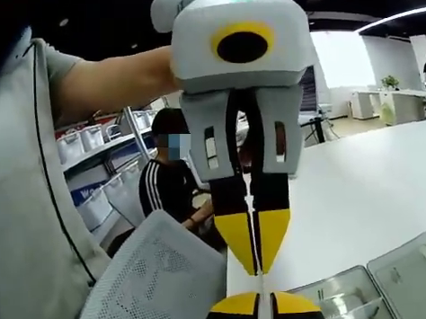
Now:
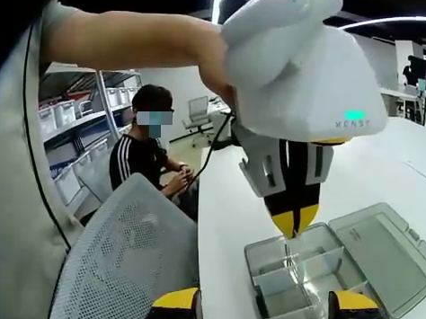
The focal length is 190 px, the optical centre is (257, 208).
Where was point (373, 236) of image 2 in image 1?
[415, 275]
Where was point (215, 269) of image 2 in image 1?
hidden
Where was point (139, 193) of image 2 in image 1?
[161, 231]
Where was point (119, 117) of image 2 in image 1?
[149, 138]
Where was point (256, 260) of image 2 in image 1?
hidden
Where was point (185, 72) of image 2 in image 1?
hidden
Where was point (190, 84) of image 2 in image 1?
hidden
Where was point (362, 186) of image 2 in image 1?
[403, 209]
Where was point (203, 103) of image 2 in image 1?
hidden
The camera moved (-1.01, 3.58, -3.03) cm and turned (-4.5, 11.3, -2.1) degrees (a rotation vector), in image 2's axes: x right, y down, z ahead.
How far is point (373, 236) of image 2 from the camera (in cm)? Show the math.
Same point in image 1: (415, 275)
Lens distortion: too large to triangulate
Estimated depth ≈ 24.1 cm
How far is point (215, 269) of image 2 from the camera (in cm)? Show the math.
Same point in image 1: hidden, so can't triangulate
Estimated depth ≈ 27.7 cm
